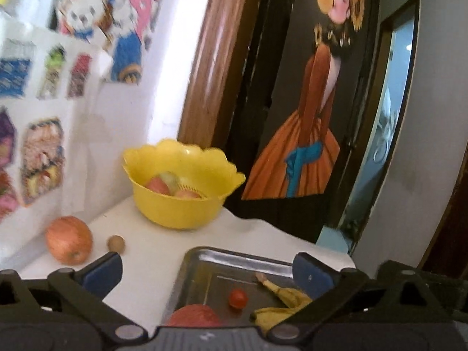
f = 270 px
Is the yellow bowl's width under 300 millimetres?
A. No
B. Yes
B
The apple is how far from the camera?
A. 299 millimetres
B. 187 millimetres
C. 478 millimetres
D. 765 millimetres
A
